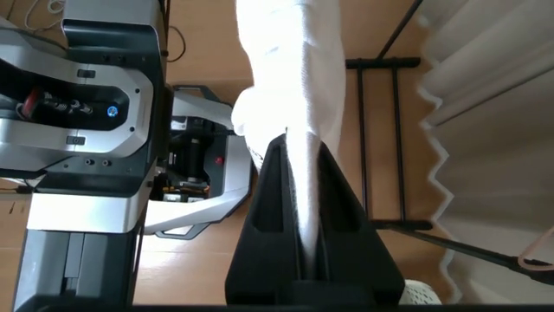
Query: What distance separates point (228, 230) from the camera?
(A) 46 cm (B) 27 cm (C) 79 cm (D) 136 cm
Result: D
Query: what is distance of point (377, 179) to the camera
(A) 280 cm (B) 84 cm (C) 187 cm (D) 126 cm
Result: D
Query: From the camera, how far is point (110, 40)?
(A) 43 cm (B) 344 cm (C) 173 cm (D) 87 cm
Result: A
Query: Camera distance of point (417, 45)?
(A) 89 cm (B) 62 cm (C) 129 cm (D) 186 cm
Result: C
